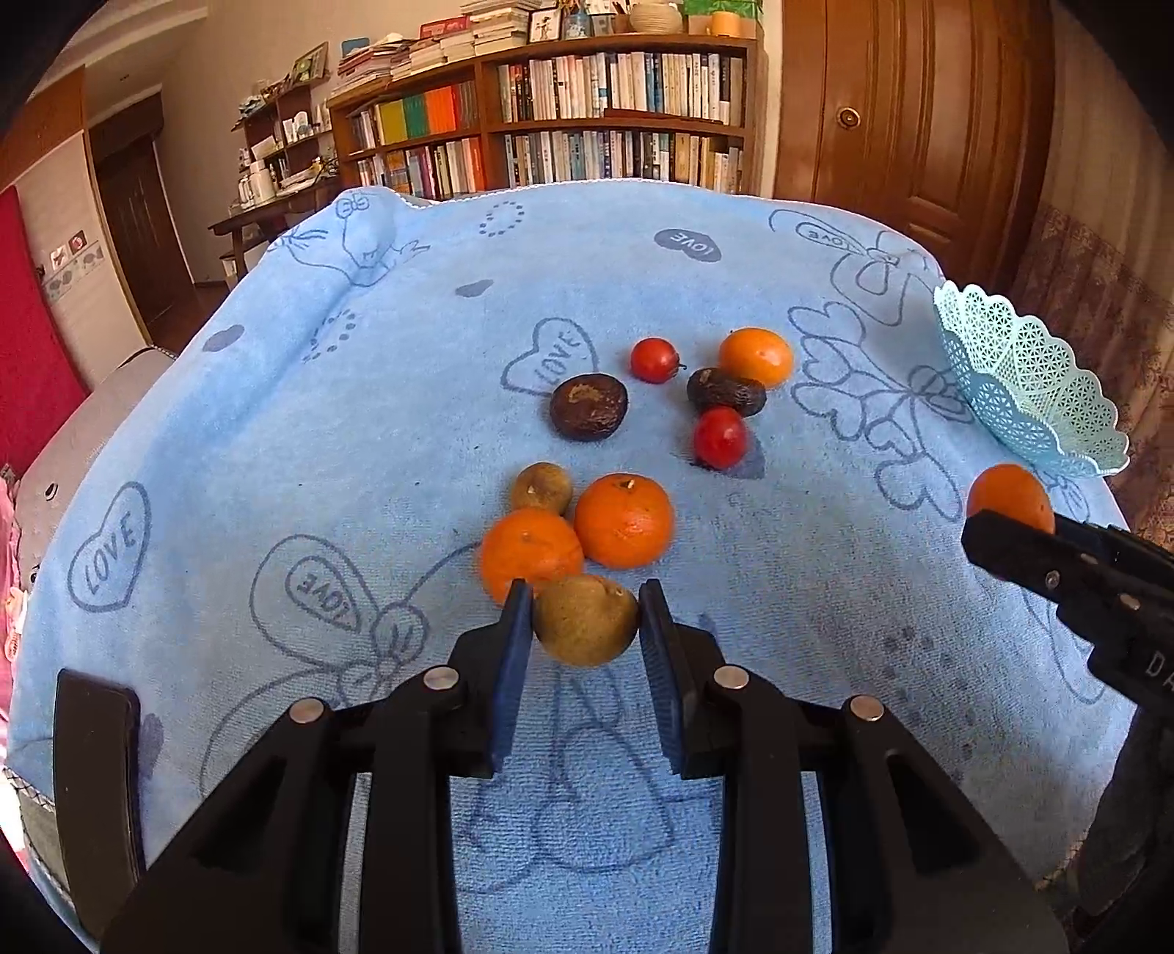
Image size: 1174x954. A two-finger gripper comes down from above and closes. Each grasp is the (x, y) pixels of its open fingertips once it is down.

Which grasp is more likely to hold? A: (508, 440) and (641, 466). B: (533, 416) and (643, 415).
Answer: B

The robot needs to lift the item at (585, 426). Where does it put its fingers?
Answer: [[531, 418], [646, 418]]

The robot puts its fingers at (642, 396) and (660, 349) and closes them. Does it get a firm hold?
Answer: Yes

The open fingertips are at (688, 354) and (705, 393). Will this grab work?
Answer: No

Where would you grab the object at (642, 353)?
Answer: [[608, 378], [699, 368]]

